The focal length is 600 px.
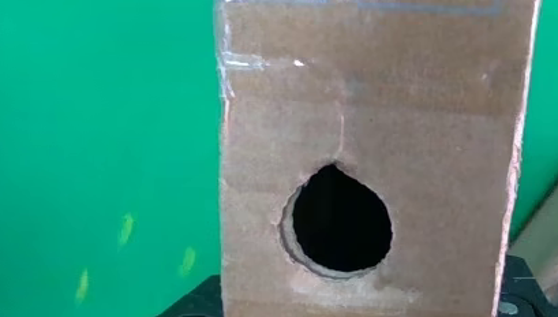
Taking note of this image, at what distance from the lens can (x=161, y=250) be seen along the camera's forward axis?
0.51m

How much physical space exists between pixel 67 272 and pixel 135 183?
0.10 metres

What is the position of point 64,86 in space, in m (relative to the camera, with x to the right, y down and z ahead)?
(-0.180, -0.059, 0.541)

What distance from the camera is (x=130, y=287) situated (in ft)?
1.68

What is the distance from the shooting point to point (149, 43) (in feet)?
1.73

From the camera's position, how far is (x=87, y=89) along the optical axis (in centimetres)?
53.5

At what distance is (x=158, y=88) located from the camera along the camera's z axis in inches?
20.54

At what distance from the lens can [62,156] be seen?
0.54 m

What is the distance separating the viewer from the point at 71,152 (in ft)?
1.75

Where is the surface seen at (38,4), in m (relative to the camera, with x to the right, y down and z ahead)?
(-0.203, -0.129, 0.554)

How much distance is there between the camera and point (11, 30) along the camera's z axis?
1.829ft

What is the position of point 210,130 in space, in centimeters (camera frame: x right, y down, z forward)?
(-5.5, -2.2, 51.1)

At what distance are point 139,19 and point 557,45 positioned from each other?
34.1 centimetres

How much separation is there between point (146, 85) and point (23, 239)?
0.17 metres

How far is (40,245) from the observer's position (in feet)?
1.75

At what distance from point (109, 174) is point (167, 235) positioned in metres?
0.07
